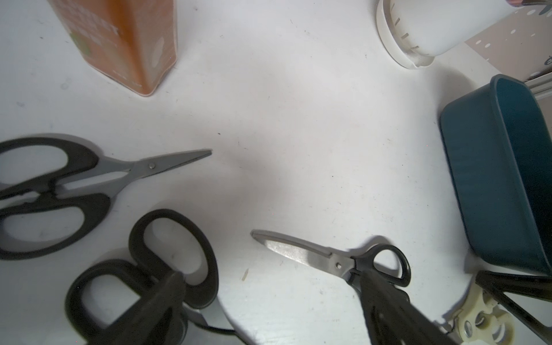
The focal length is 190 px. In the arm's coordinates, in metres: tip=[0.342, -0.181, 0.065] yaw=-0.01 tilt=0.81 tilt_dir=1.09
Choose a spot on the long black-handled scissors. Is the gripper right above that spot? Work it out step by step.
Long black-handled scissors: pixel (152, 270)
Going straight down, the gripper lands at: (241, 258)
Gap right in the picture: about -0.056 m
Gap up in the picture: about -0.001 m
Picture right, in the arm's axes = (cos(yaw), sin(yaw)) = (cos(-0.01), sin(-0.01)) = (1.000, -0.010)
Picture up, in the arm's axes = (-sin(yaw), cos(yaw)) = (0.010, 1.000)
Move = gap right * picture right + gap up * picture up = -0.056 * (1.000, -0.010) + (-0.001) * (0.010, 1.000) = (-0.056, 0.000) m
New position = tip + move = (0.342, -0.181) + (-0.056, 0.000) = (0.286, -0.181) m
Distance to move = sqrt((-0.056)^2 + 0.000^2) = 0.056 m
Lined up (within 0.02 m)? 0.056 >= 0.02, so no
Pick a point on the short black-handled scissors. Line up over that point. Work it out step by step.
Short black-handled scissors: pixel (315, 255)
Going straight down, the gripper lands at: (241, 258)
Gap right in the picture: about 0.063 m
Gap up in the picture: about -0.002 m
Picture right, in the arm's axes = (cos(yaw), sin(yaw)) = (cos(-0.01), sin(-0.01)) = (1.000, -0.010)
Picture up, in the arm's axes = (-sin(yaw), cos(yaw)) = (0.010, 1.000)
Move = gap right * picture right + gap up * picture up = 0.063 * (1.000, -0.010) + (-0.002) * (0.010, 1.000) = (0.063, -0.003) m
New position = tip + move = (0.342, -0.181) + (0.063, -0.003) = (0.405, -0.184) m
Distance to move = sqrt(0.063^2 + (-0.003)^2) = 0.063 m
Lined up before the move (within 0.02 m)? 0.063 >= 0.02, so no
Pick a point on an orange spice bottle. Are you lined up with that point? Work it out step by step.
Orange spice bottle: pixel (121, 32)
Going straight down, the gripper lands at: (241, 258)
Gap right in the picture: about -0.075 m
Gap up in the picture: about 0.104 m
Picture right, in the arm's axes = (cos(yaw), sin(yaw)) = (cos(-0.01), sin(-0.01)) = (1.000, -0.010)
Picture up, in the arm's axes = (-sin(yaw), cos(yaw)) = (0.010, 1.000)
Move = gap right * picture right + gap up * picture up = -0.075 * (1.000, -0.010) + 0.104 * (0.010, 1.000) = (-0.074, 0.105) m
New position = tip + move = (0.342, -0.181) + (-0.074, 0.105) = (0.268, -0.076) m
Distance to move = sqrt((-0.074)^2 + 0.105^2) = 0.128 m
Lined up (within 0.02 m)? 0.128 >= 0.02, so no
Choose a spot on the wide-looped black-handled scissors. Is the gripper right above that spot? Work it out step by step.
Wide-looped black-handled scissors: pixel (90, 198)
Going straight down, the gripper lands at: (241, 258)
Gap right in the picture: about -0.091 m
Gap up in the picture: about 0.038 m
Picture right, in the arm's axes = (cos(yaw), sin(yaw)) = (cos(-0.01), sin(-0.01)) = (1.000, -0.010)
Picture up, in the arm's axes = (-sin(yaw), cos(yaw)) = (0.010, 1.000)
Move = gap right * picture right + gap up * picture up = -0.091 * (1.000, -0.010) + 0.038 * (0.010, 1.000) = (-0.091, 0.039) m
New position = tip + move = (0.342, -0.181) + (-0.091, 0.039) = (0.251, -0.142) m
Distance to move = sqrt((-0.091)^2 + 0.039^2) = 0.099 m
Lined up (within 0.02 m)? 0.099 >= 0.02, so no
